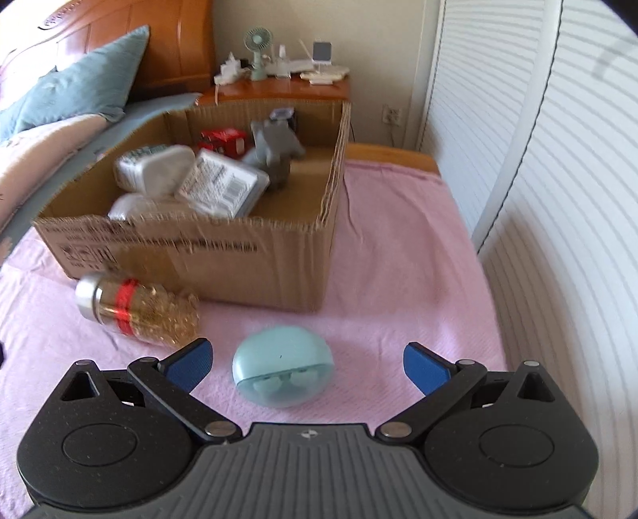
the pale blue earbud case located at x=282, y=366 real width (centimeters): 5.8
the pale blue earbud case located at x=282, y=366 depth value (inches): 6.2
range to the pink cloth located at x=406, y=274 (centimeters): 22.7
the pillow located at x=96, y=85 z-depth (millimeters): 655
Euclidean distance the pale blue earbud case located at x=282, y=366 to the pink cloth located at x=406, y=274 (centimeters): 12.5
